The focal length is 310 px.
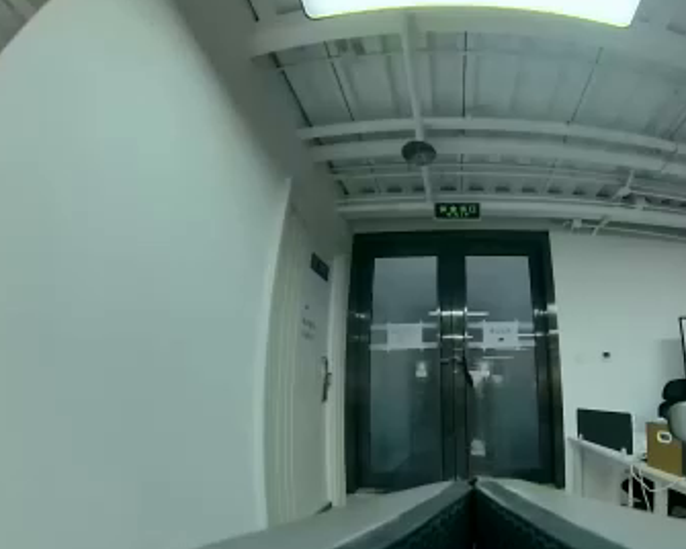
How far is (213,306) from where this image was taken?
4.343 feet

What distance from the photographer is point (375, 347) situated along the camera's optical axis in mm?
2779

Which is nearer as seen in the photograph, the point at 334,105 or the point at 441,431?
the point at 334,105

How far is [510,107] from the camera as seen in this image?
169.3cm

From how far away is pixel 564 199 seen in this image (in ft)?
6.99

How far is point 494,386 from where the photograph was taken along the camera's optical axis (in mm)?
2276

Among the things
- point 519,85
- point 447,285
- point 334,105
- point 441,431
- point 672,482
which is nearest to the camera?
point 672,482

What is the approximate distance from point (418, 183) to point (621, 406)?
8.739ft

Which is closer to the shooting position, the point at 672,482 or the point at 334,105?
the point at 672,482

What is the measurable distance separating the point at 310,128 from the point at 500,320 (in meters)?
2.11

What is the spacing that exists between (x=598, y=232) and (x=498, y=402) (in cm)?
195.2

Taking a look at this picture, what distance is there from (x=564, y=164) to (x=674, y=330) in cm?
192.6

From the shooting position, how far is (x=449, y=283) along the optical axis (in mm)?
2736

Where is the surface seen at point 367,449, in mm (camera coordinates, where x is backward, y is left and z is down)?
(-2491, -132, 1521)

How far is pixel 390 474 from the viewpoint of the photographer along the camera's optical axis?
2350mm

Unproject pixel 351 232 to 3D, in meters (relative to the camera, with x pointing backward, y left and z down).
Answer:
(-3.112, -0.072, -0.405)

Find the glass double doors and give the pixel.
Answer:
[449,363]

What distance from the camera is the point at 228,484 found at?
119.3 centimetres
